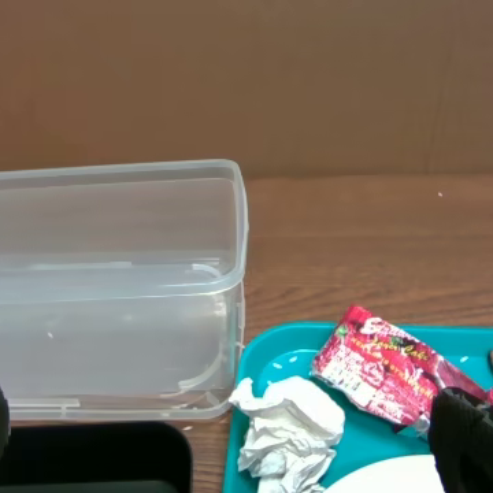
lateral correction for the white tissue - Right.
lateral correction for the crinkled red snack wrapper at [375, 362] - Right.
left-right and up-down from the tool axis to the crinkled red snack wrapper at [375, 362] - Right 0.103 m, down 0.124 m.
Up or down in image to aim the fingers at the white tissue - Down.
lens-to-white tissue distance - 0.245 m.
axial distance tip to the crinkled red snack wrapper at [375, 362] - 0.158 m.
